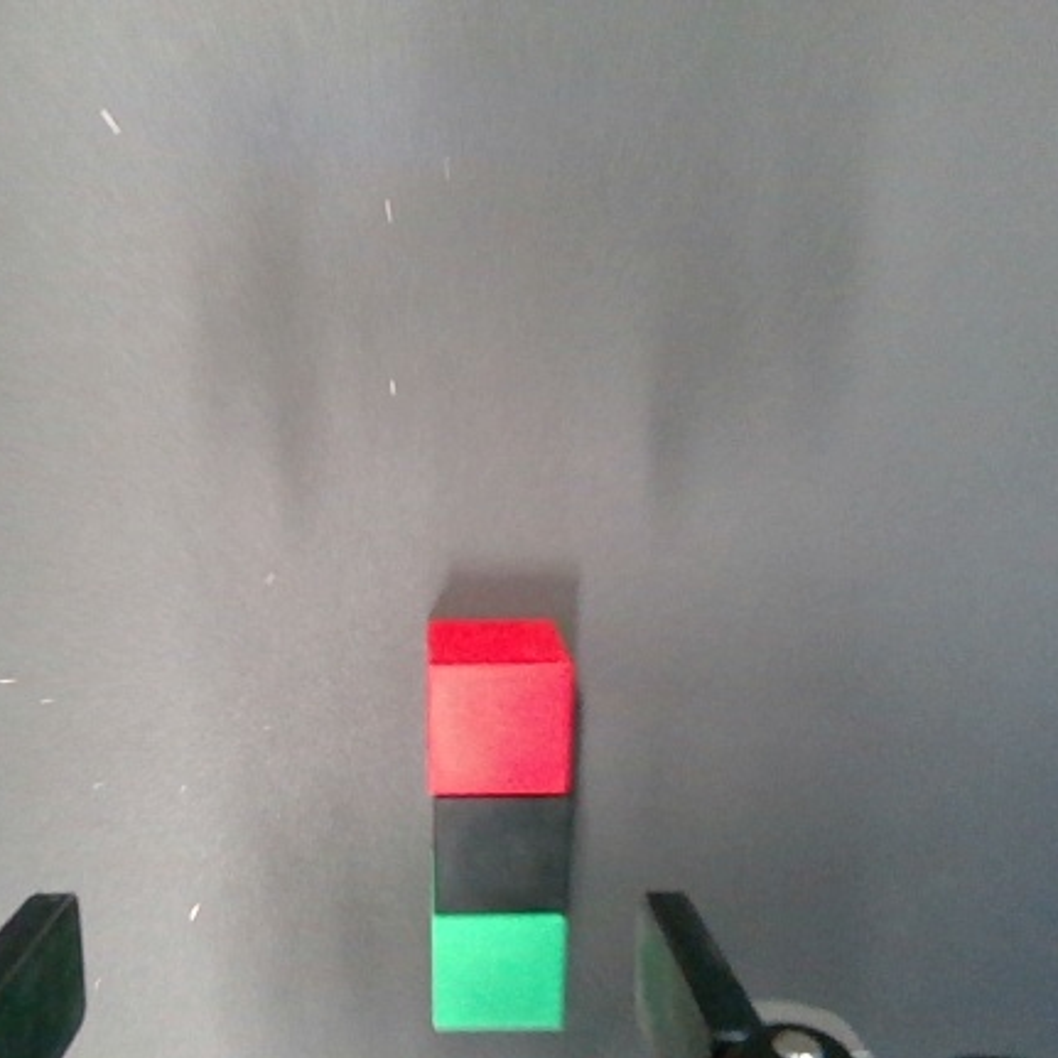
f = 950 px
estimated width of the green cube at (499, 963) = 3.3 cm
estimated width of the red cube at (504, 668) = 3.5 cm
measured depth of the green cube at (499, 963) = 24.1 cm
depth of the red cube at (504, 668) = 22.6 cm
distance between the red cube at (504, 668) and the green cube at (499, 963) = 7.8 cm
